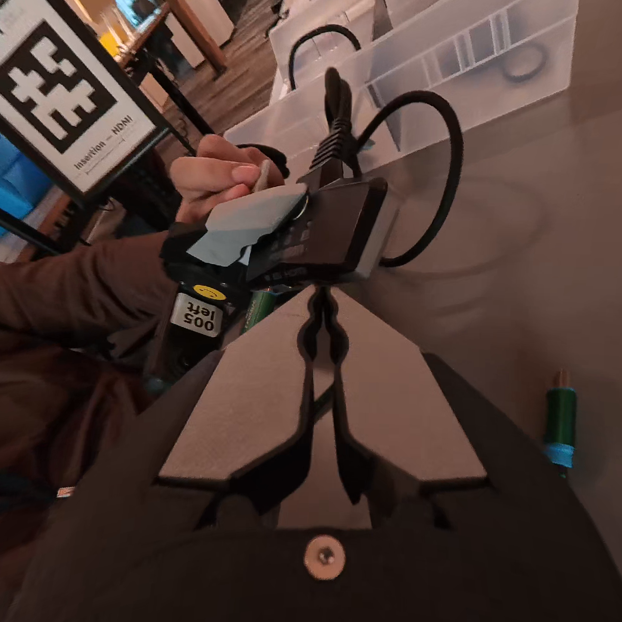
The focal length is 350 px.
The switch at (x=330, y=229) is at a depth of 0.139 metres.
In camera coordinates, the framed marker sign at (x=44, y=84) has a depth of 0.650 metres.
In this image, the depth of the surface at (x=497, y=266) is roughly 0.222 metres.
Straight-line distance, the framed marker sign at (x=44, y=84) to the surface at (x=331, y=5): 0.563 metres.
The surface at (x=4, y=201) appears at a camera distance of 1.559 metres.
Measured from the camera, the surface at (x=254, y=205) is 0.172 metres away.
